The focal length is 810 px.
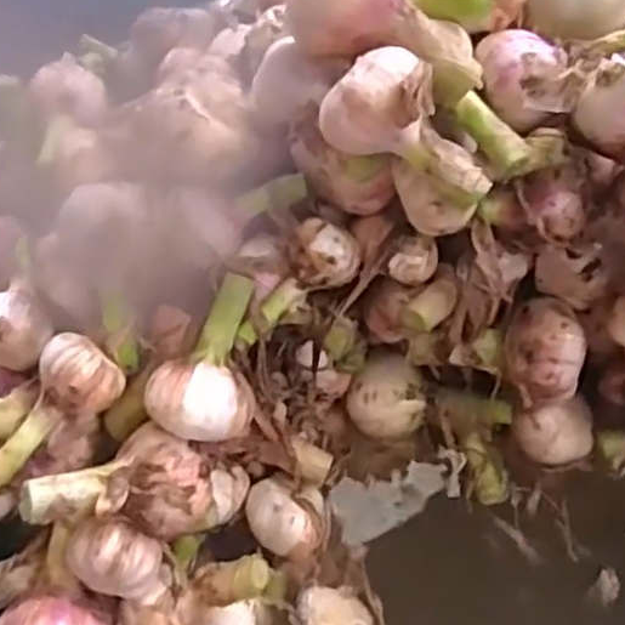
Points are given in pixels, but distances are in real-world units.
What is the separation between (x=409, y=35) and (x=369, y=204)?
99 millimetres

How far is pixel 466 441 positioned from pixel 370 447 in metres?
0.065

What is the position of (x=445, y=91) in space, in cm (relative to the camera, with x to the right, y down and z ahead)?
(6.5, -10.9, 39.8)

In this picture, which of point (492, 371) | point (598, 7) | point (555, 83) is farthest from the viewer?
point (492, 371)

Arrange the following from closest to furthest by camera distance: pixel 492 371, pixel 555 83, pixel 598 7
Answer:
1. pixel 555 83
2. pixel 598 7
3. pixel 492 371

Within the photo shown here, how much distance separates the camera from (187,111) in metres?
0.422

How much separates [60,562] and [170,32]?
394 millimetres

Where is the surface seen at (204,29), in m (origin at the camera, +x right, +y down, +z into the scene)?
(-0.085, -0.223, 0.624)

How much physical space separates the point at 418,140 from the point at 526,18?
0.149 m

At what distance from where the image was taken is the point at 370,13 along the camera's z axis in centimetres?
37.4

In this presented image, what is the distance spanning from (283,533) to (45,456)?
0.146 metres

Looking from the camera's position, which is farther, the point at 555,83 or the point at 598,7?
the point at 598,7

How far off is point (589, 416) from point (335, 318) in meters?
0.218

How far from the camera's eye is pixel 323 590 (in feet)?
1.686

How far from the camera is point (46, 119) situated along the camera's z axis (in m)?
0.576

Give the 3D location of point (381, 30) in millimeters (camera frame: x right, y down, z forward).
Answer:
(33, -134, 380)

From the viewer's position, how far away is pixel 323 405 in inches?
21.24

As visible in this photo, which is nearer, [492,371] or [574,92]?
[574,92]

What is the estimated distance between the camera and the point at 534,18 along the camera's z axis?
0.463 m

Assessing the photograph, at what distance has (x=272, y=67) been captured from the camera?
0.425m

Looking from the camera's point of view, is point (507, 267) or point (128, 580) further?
point (507, 267)

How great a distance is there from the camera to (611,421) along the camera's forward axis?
55.7 centimetres

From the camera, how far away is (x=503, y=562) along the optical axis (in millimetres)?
536
